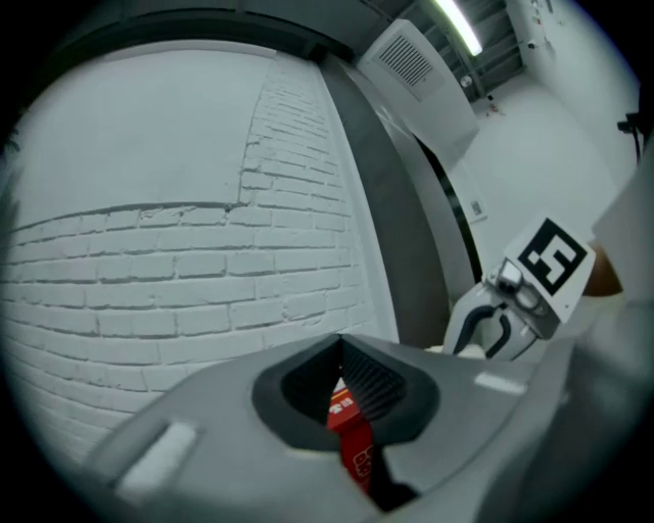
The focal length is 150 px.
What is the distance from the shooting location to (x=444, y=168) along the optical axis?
2101mm

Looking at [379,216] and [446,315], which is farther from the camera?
[379,216]

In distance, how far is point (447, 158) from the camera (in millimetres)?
1995

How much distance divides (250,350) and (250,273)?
18.4cm

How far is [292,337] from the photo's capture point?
35.7 cm

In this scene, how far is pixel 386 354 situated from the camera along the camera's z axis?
0.065 meters

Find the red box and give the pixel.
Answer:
[355,450]

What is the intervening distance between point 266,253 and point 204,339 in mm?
250

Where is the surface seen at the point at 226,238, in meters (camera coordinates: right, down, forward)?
(-0.256, -0.052, 0.335)

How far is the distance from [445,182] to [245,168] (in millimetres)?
3033

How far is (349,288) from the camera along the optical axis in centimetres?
48.2

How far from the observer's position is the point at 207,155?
336mm

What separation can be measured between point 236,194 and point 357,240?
41.1 cm

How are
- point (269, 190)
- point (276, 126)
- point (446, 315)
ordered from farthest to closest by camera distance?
point (276, 126) > point (269, 190) > point (446, 315)

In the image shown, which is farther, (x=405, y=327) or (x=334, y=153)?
(x=334, y=153)

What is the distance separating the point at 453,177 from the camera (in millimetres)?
2005

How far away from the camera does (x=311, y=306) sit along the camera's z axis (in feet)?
1.322

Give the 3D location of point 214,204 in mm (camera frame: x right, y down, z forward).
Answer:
(-301, -142, 330)
